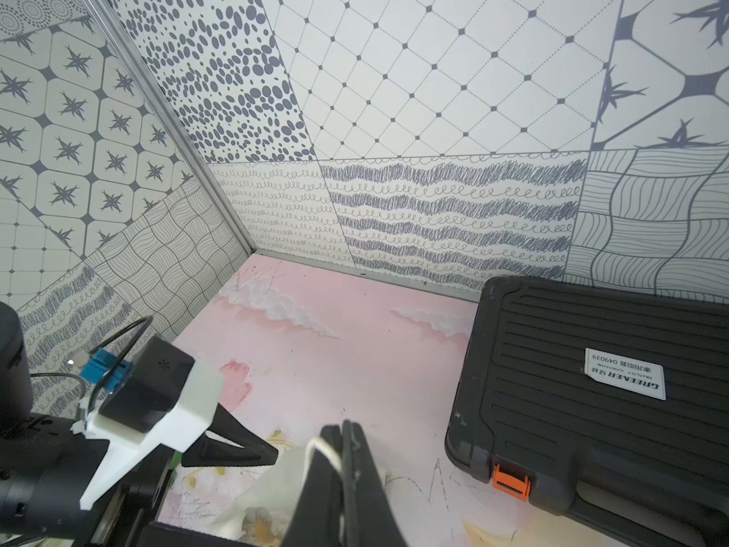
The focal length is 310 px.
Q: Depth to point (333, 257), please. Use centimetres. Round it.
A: 78
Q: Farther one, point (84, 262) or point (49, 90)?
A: point (84, 262)
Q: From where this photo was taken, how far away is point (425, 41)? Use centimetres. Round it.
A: 37
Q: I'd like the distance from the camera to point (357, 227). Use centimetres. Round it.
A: 66
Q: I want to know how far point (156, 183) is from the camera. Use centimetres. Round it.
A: 70
